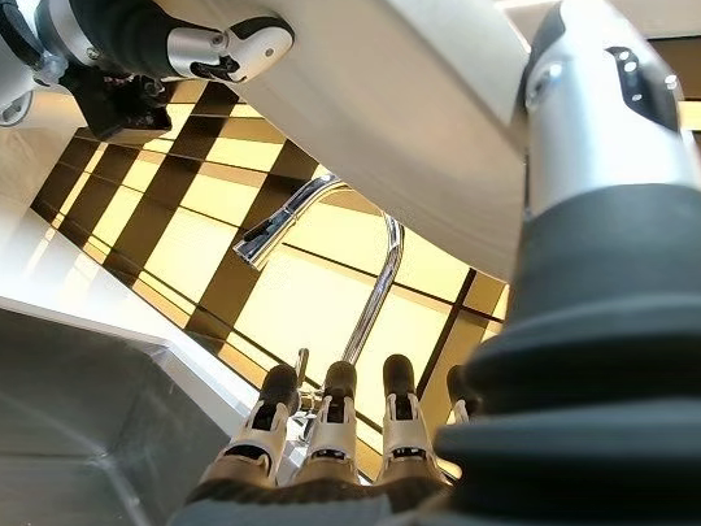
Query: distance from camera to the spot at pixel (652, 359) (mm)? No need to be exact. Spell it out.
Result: Forty-seven millimetres
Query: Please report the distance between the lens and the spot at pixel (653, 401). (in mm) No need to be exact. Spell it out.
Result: Forty-five millimetres
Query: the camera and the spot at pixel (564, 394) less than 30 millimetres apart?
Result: No
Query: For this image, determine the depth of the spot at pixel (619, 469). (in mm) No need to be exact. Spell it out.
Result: Forty-two millimetres
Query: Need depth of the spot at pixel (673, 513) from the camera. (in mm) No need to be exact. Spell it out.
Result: Thirty-nine millimetres
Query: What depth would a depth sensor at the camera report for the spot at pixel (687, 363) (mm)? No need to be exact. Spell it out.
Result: Forty-five millimetres
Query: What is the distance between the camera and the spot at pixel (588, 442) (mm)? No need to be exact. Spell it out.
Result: Forty-five millimetres
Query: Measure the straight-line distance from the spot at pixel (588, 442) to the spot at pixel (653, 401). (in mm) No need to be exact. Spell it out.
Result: Nine millimetres
